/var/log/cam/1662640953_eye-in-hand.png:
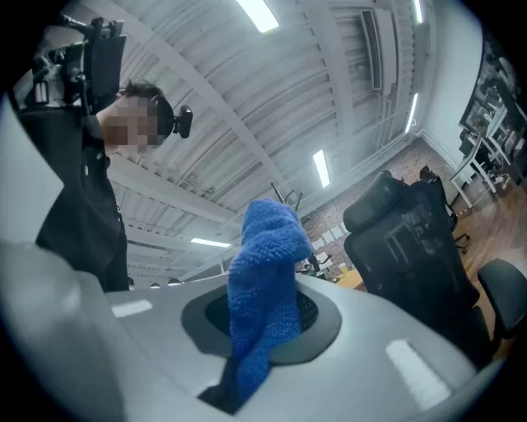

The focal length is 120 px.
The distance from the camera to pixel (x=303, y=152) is 2.34 m.
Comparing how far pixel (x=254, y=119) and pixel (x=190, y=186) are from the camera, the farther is pixel (x=190, y=186).
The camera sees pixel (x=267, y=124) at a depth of 1.68 m.
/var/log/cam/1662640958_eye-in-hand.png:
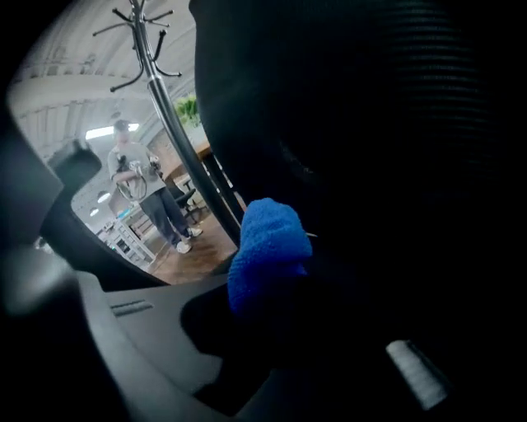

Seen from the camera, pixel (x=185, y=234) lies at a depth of 1.48 m.
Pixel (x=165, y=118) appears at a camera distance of 0.23 m.
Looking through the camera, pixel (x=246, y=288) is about 0.07 m away.
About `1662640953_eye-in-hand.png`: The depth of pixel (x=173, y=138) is 1.32 m.
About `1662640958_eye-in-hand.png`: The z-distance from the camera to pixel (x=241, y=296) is 0.06 m.
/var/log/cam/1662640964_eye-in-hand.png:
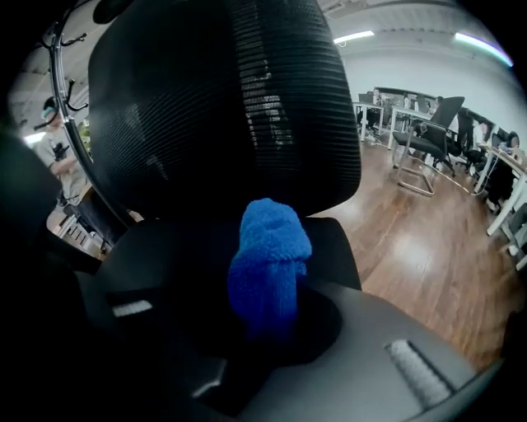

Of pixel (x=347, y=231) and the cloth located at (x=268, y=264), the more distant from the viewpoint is pixel (x=347, y=231).
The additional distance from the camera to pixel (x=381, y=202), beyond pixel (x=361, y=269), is 0.30 m.
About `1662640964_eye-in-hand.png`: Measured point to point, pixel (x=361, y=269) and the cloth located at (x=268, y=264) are 0.74 m apart.
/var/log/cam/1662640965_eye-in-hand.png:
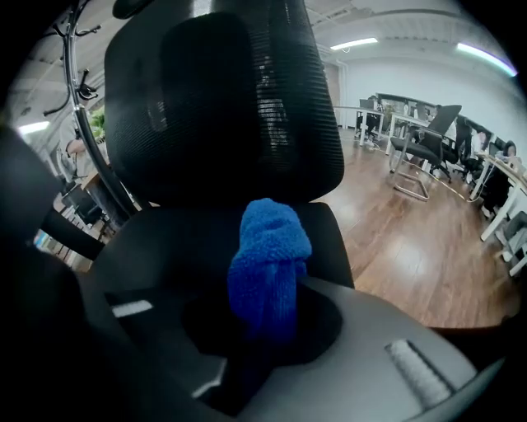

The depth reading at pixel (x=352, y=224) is 0.78 m.
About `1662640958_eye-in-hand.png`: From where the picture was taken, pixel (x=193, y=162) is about 0.30 m away.
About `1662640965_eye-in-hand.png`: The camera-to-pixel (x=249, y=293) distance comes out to 0.07 m.
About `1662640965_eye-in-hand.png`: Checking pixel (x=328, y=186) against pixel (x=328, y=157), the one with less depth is pixel (x=328, y=157).
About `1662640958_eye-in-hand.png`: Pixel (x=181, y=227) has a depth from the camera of 1.41 m.
